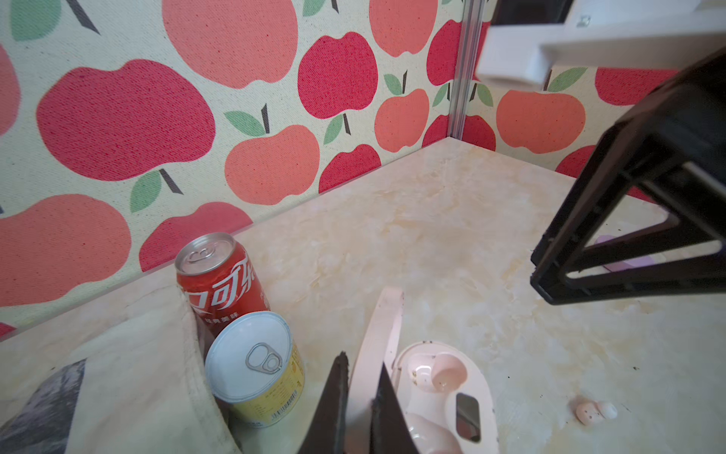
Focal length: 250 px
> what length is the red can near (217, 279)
8.5 cm.
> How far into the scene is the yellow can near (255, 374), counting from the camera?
21.1 cm.
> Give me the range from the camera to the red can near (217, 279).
23.1 cm.
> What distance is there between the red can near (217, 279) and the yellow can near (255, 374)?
8.4 cm.
